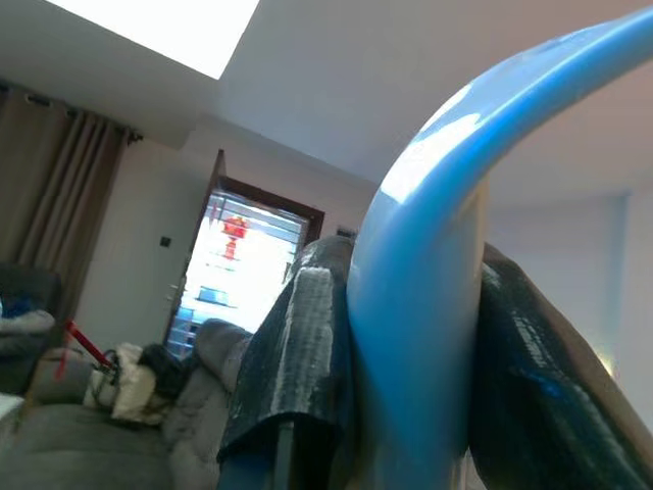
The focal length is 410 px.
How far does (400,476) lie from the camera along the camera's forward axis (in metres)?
0.07

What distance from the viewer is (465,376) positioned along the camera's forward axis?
6.4cm

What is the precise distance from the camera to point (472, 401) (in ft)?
0.21

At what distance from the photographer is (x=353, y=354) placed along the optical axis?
6.5 cm

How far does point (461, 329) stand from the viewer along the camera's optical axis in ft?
0.20

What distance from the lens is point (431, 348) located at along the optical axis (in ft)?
0.20

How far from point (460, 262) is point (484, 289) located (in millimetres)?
10

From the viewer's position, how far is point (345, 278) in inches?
2.74

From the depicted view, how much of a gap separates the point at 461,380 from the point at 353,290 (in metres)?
0.02

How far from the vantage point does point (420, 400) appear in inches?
2.49

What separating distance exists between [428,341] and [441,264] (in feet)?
0.04

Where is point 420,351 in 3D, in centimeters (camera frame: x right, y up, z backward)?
(1.4, -1.7, -6.2)

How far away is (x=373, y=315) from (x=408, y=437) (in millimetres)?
20

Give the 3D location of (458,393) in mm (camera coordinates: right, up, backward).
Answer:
(20, -24, -64)

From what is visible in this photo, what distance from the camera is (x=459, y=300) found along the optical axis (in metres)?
0.06

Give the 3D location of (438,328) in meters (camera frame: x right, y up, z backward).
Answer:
(0.016, -0.013, -0.061)
